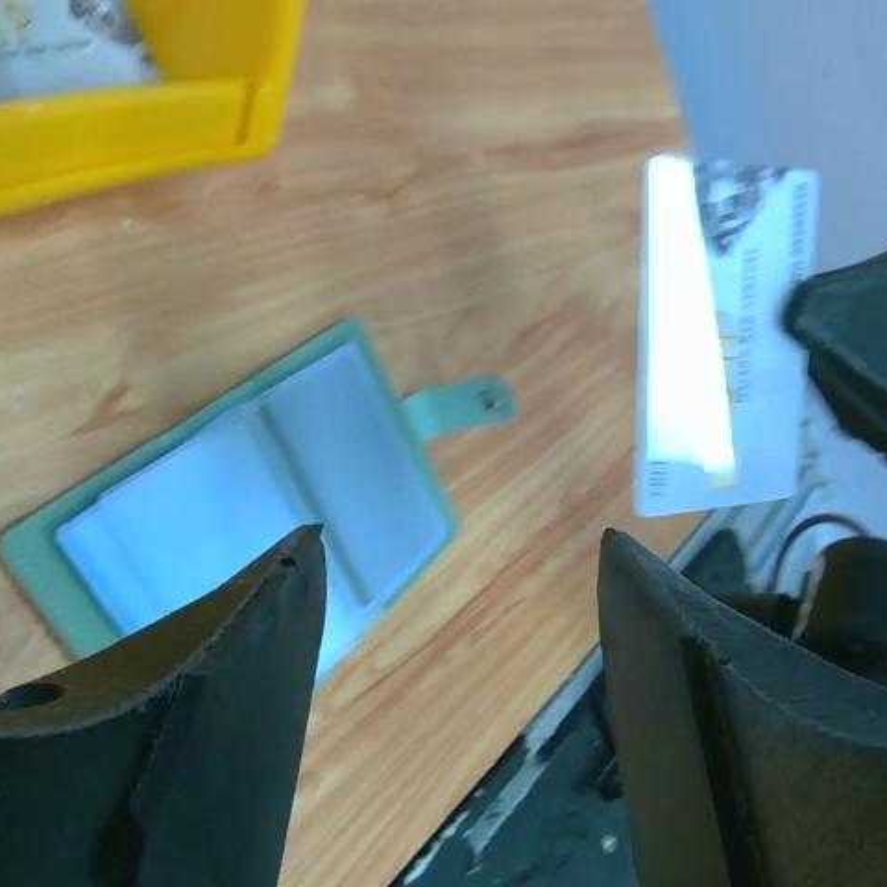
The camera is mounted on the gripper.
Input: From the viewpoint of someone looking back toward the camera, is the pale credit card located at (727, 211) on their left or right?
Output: Left
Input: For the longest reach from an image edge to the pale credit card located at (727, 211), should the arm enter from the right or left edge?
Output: Left
